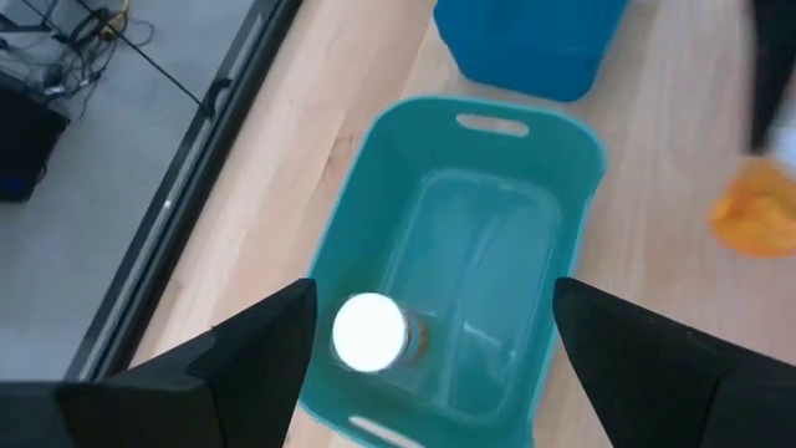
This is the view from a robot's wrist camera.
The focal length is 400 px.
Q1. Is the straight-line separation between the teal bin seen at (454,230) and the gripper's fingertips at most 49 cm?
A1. Yes

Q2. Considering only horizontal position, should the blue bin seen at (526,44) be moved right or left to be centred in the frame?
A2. Left

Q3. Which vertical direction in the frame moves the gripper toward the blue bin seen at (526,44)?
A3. Up

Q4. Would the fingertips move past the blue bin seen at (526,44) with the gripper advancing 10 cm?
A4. No

